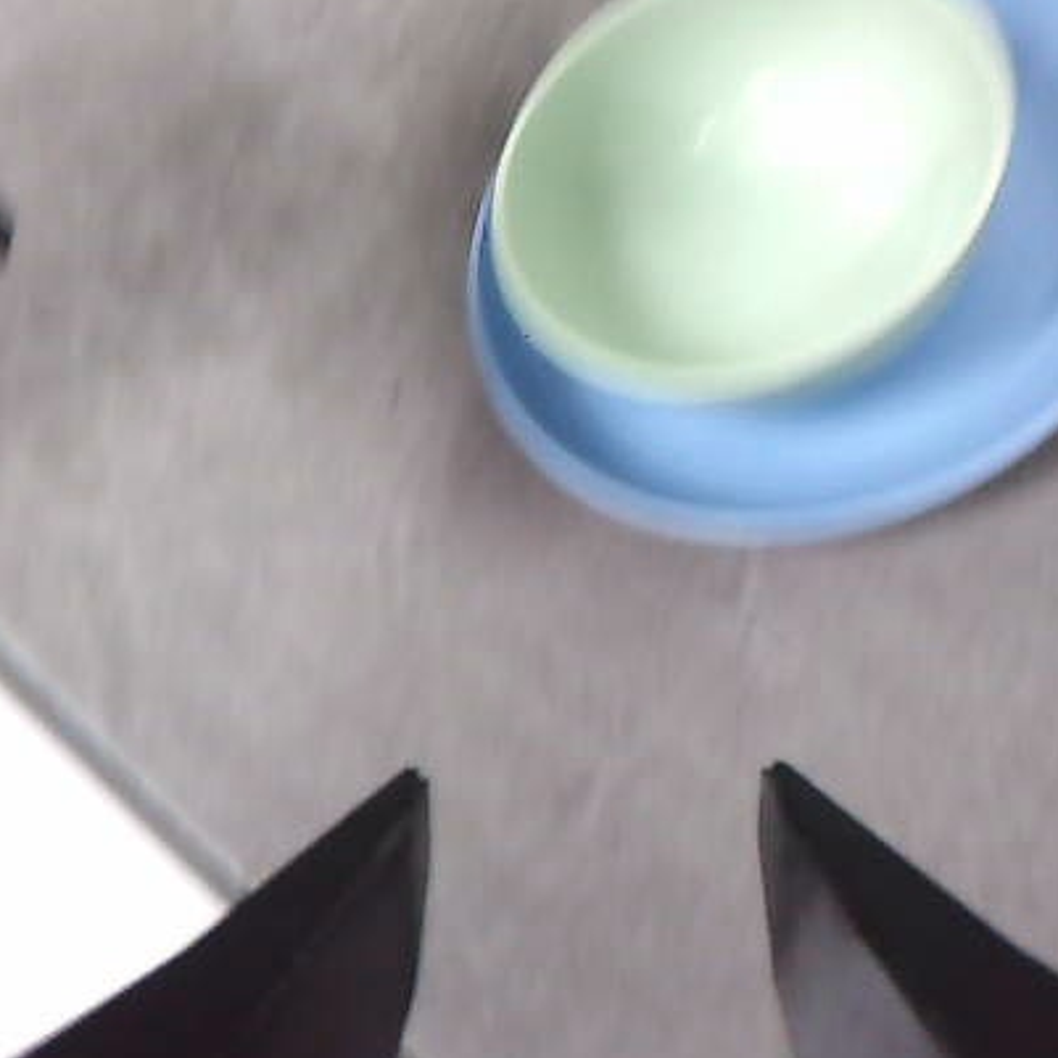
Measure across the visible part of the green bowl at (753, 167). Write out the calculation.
Physical span ≈ 13.5 cm
Opposite edges: (499, 167), (1003, 167)
Span in the image = 1003 - 499 = 504 px
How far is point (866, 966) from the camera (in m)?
0.086
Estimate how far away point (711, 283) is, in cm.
35.7
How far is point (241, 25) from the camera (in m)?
0.490
